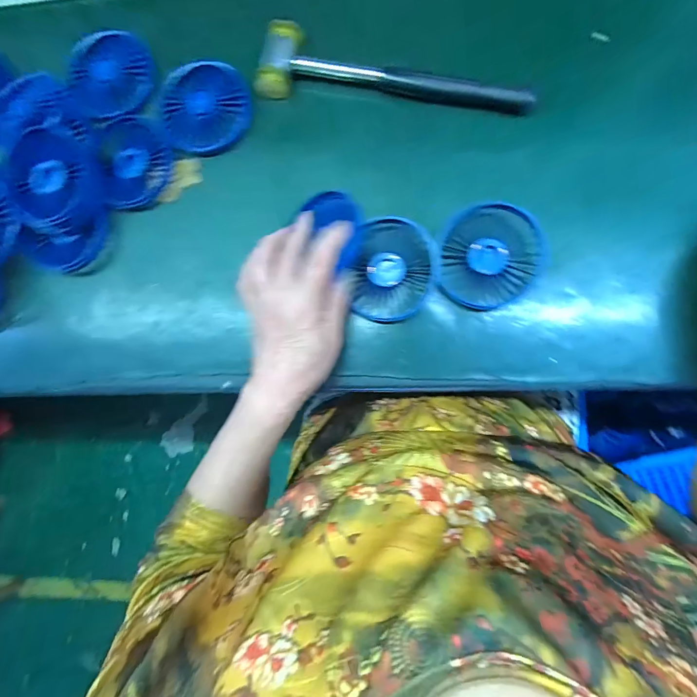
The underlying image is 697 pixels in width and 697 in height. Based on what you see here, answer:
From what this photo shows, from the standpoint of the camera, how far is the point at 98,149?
1.171ft

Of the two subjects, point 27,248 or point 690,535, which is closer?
point 690,535

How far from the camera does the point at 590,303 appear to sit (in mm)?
311

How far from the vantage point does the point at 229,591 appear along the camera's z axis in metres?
0.22

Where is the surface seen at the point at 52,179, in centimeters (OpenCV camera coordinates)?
(-27.8, -15.9, 34.7)

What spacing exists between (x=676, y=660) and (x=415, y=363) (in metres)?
0.23

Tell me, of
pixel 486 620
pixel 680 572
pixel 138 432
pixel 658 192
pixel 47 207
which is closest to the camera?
pixel 486 620

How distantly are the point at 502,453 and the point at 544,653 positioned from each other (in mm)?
114

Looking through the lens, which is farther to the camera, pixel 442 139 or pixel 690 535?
pixel 442 139

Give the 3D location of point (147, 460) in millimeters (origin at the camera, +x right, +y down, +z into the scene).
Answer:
(-606, 337, 1114)

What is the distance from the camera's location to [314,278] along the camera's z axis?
0.28 metres

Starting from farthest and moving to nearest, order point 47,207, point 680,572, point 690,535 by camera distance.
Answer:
point 47,207
point 690,535
point 680,572

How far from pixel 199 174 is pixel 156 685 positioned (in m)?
0.38

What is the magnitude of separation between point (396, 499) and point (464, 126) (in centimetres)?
32.0

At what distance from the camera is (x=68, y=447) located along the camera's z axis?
1.07 m

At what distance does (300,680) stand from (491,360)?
264 mm

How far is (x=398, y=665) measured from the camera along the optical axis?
5.84 inches

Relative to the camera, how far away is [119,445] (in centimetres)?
107.3

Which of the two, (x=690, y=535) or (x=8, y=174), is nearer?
(x=690, y=535)

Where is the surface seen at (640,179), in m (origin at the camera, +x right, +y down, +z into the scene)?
(0.250, -0.144, 0.315)

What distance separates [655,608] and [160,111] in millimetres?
508

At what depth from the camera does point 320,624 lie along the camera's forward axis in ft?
0.57

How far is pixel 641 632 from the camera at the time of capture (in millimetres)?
161
